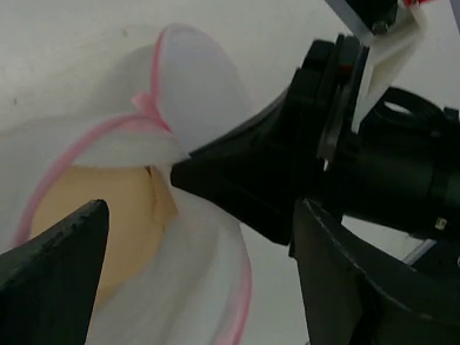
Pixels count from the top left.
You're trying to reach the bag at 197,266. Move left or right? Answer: left
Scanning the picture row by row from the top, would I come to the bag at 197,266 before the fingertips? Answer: no
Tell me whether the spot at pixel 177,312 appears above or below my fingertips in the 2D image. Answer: below
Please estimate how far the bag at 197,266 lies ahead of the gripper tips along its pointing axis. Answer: 4.8 cm
